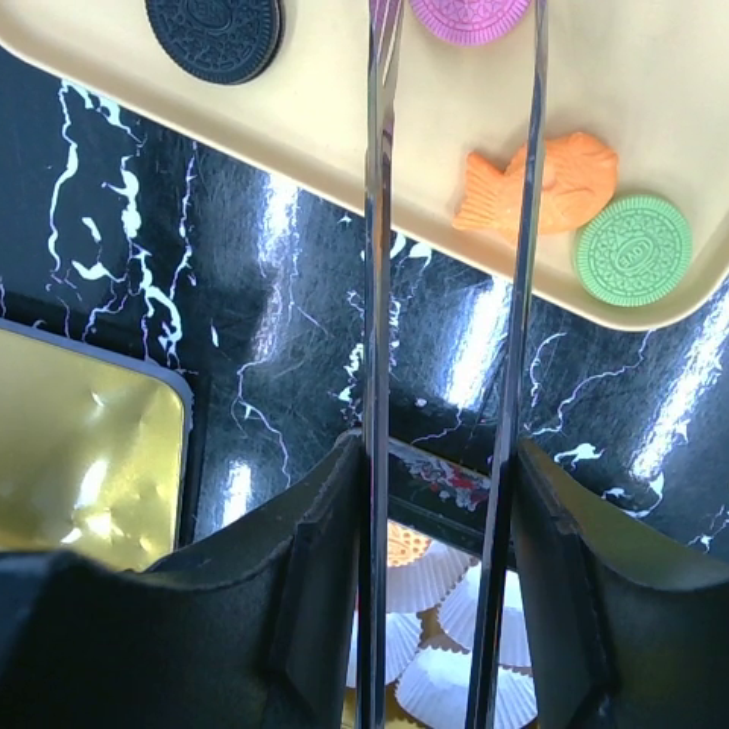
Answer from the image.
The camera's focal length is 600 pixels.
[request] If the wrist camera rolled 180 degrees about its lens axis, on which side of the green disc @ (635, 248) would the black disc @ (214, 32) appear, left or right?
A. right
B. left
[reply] A
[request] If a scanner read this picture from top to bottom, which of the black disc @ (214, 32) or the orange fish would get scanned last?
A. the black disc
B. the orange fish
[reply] B
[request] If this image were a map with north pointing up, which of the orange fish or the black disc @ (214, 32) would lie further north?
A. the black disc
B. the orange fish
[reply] A
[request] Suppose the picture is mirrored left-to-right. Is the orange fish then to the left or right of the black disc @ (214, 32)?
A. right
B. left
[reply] B
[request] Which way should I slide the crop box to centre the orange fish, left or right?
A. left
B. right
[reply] B
